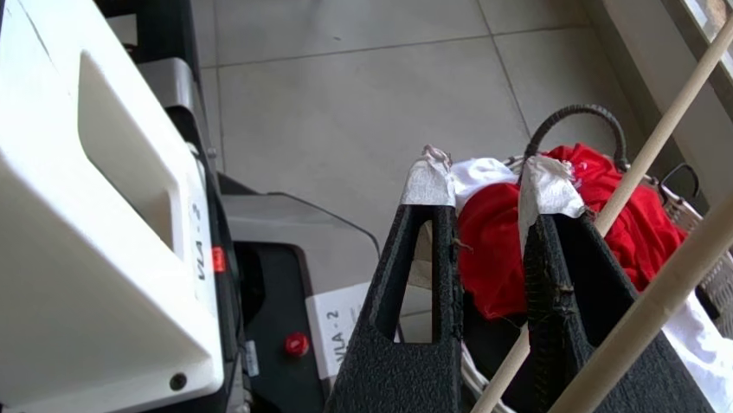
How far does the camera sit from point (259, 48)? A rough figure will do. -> 1232 mm.
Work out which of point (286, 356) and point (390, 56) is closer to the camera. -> Point (286, 356).
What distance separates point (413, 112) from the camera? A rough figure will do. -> 1135 mm.
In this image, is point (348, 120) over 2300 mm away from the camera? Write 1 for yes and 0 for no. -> 0
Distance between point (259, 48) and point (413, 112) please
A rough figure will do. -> 365 mm.
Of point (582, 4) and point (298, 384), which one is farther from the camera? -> Point (582, 4).
